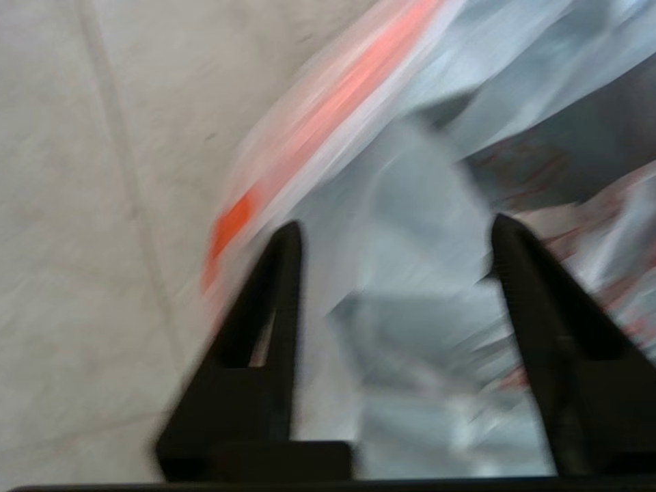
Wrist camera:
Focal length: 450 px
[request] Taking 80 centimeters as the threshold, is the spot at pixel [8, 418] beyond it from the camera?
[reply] no
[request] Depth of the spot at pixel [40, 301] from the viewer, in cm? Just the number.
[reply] 42
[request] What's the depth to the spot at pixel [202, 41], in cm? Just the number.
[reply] 41
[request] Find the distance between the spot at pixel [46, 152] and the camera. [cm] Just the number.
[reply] 40
